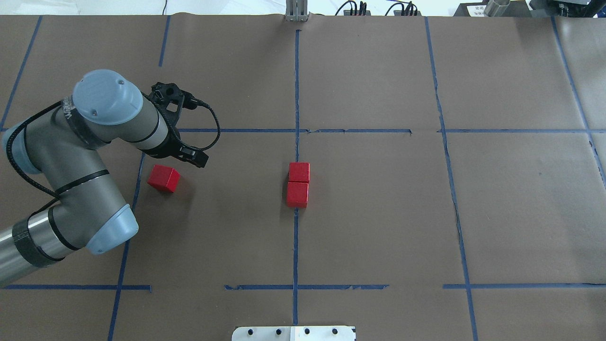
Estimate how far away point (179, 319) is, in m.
0.731
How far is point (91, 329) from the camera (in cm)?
71.6
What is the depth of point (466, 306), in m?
0.743
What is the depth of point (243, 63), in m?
0.978
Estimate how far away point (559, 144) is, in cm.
89.1
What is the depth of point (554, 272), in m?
0.774
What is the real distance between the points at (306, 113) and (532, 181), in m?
0.613
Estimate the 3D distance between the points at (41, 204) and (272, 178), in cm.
57.6
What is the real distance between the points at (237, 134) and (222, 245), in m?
0.297
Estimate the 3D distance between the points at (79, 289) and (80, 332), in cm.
9.0
